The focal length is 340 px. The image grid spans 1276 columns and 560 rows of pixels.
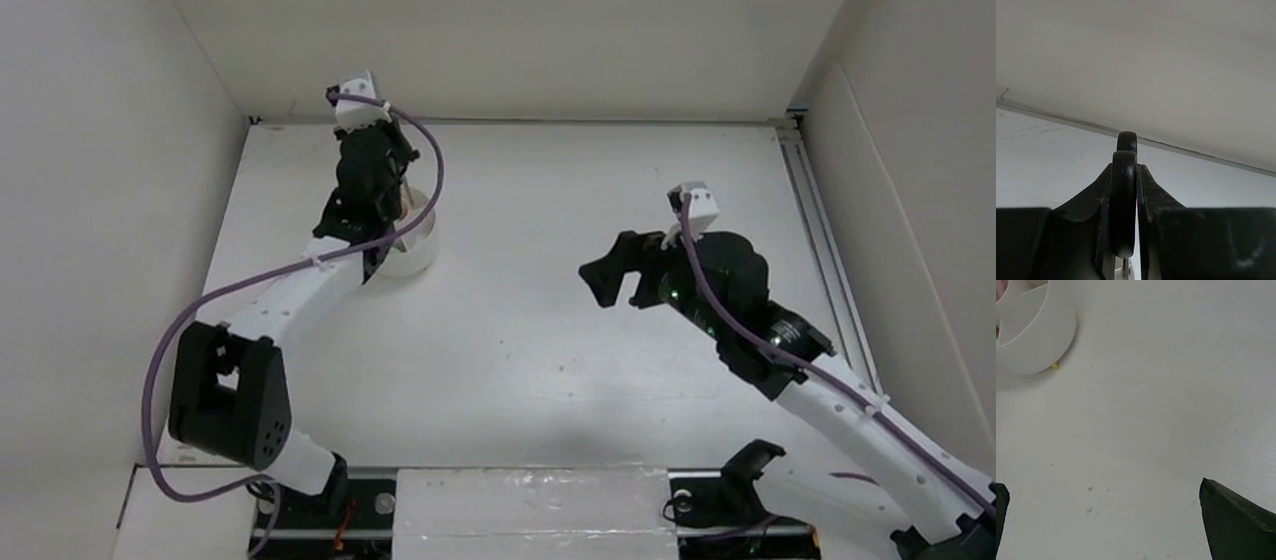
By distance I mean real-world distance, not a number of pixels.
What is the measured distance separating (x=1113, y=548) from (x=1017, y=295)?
0.336 m

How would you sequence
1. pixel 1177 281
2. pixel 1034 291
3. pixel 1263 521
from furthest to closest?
1. pixel 1177 281
2. pixel 1034 291
3. pixel 1263 521

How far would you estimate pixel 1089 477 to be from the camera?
16.50 inches

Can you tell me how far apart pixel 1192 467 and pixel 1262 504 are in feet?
0.267

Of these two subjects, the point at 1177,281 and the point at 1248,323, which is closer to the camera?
the point at 1248,323

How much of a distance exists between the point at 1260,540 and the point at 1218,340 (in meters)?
0.368

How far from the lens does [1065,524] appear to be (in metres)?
0.406

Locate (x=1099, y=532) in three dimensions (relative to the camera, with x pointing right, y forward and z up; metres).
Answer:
(-0.043, 0.388, -0.132)

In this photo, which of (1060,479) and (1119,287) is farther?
(1119,287)

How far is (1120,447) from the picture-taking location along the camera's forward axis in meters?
0.420

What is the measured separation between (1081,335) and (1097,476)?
221 mm

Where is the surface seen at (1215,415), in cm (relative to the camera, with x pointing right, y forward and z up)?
(9.0, 39.3, 0.4)

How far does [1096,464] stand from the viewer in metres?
0.422

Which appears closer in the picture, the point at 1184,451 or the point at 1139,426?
the point at 1184,451

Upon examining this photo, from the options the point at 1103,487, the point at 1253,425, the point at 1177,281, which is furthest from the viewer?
the point at 1177,281

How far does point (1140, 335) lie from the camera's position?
473mm

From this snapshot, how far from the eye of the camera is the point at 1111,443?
426 millimetres

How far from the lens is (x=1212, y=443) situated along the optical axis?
1.255ft

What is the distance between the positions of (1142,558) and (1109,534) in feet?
0.156

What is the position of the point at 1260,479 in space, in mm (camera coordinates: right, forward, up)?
(128, 350, -61)

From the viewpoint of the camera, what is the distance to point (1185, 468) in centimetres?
38.2

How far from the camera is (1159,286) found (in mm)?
493

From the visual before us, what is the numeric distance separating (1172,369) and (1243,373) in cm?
8.5
